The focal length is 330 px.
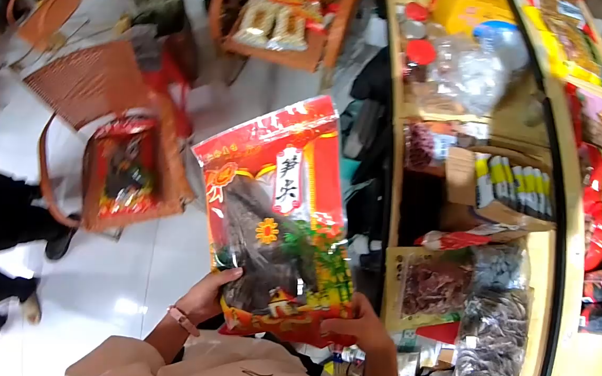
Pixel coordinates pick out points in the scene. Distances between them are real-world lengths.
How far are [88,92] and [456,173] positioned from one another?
112.7 centimetres

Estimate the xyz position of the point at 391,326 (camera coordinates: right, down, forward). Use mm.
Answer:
(254, 374, 804)

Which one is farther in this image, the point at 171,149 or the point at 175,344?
the point at 171,149

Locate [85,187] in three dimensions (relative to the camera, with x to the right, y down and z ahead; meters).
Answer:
(-0.818, -0.009, 1.040)

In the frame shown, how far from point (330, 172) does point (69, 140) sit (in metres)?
1.60

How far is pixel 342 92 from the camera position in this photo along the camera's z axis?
1.67 metres

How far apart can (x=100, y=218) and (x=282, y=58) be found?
102.3cm

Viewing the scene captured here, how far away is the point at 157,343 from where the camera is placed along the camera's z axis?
16.63 inches

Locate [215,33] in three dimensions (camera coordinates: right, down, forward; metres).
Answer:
(-0.360, -0.678, 1.263)

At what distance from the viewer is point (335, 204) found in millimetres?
432

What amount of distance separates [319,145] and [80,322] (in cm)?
164.9

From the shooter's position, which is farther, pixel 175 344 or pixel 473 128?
pixel 473 128

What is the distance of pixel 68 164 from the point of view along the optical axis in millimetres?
1408

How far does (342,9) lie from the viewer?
3.682ft

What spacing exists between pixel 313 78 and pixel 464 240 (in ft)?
4.26

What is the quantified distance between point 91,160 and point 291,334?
1.06 meters

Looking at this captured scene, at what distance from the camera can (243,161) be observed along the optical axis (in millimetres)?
527

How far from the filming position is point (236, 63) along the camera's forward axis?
1682 millimetres

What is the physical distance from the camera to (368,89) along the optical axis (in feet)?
5.47

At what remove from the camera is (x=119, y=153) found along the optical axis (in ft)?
3.36
